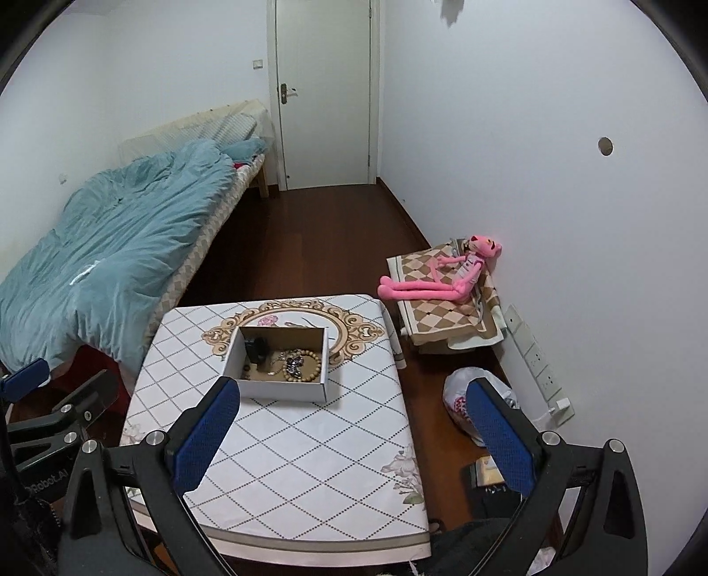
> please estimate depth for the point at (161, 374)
476 mm
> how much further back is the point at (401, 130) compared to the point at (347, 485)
1271 mm
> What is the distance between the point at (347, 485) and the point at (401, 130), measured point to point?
1977 mm
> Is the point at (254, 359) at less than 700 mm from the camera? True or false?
true
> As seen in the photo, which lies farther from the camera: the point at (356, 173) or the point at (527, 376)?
the point at (356, 173)
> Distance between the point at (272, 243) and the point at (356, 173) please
1213 mm
